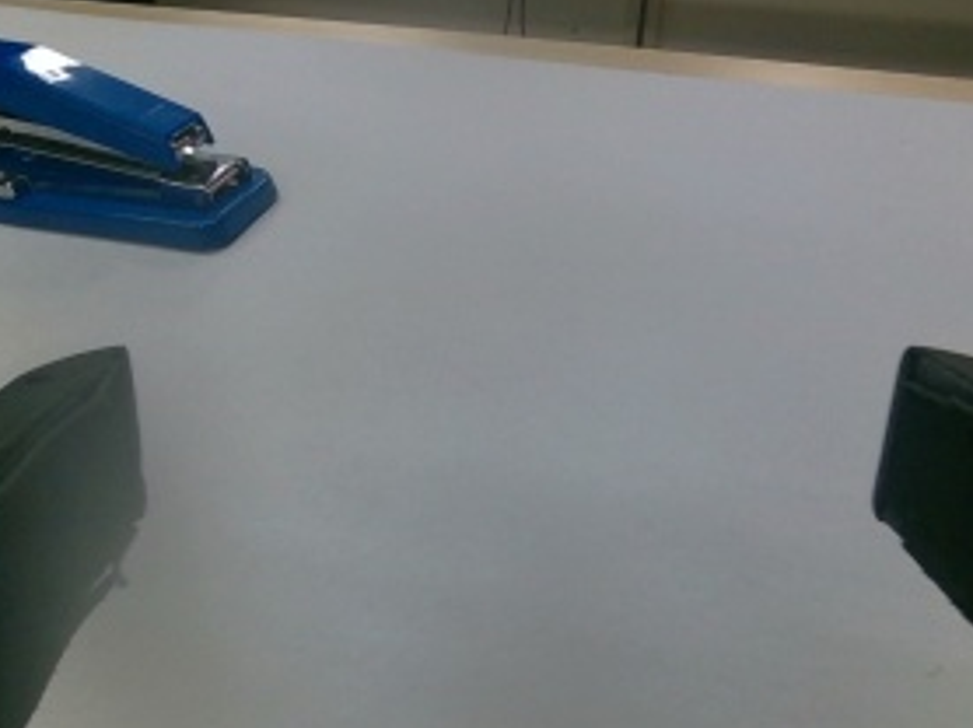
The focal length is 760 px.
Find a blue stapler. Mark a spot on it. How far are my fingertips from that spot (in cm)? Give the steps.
Where the fingertips would meet: at (496, 365), depth ≈ 11.2 cm
Blue stapler: at (85, 159), depth ≈ 27.9 cm
Ahead = object depth − fingertip depth = 27.9 − 11.2 = 16.7 cm
Right of the fingertips ≈ -13.8 cm
Down from the fingertips ≈ -6.6 cm
Total distance = √(ahead² + right² + down²) = √(16.7² + (-13.8)² + (-6.6)²) = 22.6 cm
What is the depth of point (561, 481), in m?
0.183
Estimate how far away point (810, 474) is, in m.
0.182
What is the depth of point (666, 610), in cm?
15.5
